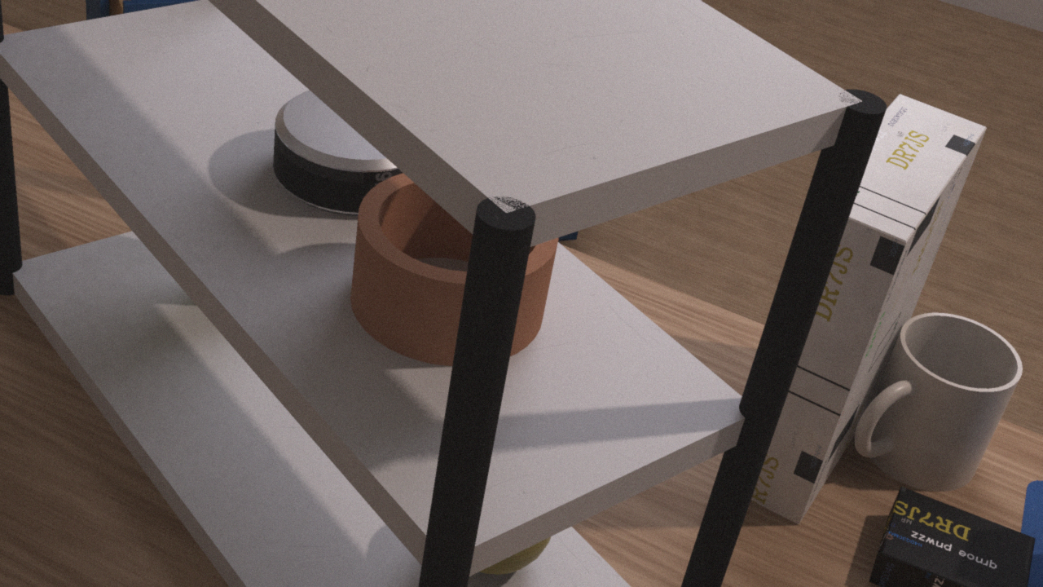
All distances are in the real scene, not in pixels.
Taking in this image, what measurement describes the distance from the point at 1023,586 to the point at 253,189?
0.494 meters

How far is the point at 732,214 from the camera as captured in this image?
9.450ft

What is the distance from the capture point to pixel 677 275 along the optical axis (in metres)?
2.677

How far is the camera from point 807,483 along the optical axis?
0.846 metres

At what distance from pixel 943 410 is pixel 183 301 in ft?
1.613

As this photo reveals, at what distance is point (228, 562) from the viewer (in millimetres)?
753

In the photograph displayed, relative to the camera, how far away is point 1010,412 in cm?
249.1

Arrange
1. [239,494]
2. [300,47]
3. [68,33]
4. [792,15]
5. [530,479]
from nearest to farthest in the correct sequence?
[300,47]
[530,479]
[239,494]
[68,33]
[792,15]

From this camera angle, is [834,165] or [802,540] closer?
[834,165]

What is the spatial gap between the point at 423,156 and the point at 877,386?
540 mm

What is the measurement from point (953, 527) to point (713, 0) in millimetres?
3022

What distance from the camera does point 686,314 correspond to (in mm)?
1023

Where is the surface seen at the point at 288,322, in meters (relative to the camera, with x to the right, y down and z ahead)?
(-0.109, 0.014, 0.658)

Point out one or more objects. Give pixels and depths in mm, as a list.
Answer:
- mug (935, 411): 873 mm

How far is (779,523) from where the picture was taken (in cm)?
86.4

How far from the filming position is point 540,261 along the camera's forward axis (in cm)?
64.4

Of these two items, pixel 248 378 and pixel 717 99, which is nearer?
pixel 717 99

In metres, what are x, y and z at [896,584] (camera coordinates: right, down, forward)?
(0.222, 0.172, 0.827)
